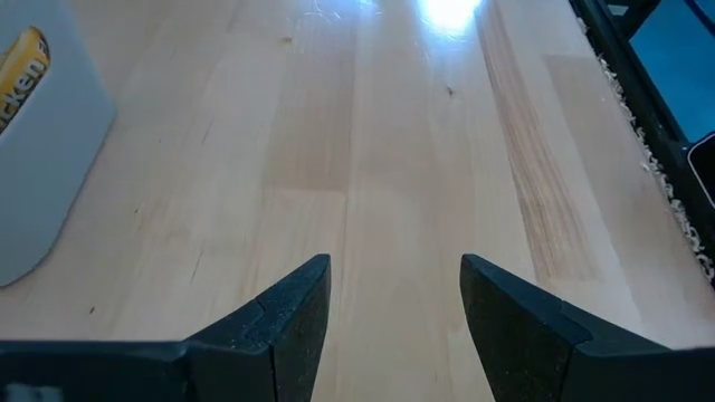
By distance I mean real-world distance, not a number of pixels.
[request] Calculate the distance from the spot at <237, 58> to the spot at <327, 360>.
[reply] 202 millimetres
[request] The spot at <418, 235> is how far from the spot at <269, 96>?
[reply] 128 millimetres
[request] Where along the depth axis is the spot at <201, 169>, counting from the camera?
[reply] 194 millimetres
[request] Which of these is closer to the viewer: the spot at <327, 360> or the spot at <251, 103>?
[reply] The spot at <327, 360>
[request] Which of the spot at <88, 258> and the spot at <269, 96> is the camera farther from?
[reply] The spot at <269, 96>
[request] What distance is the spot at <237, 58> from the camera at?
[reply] 244 millimetres
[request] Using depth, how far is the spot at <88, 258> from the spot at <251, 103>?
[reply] 120 millimetres
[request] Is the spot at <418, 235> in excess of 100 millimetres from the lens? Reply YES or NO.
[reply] YES
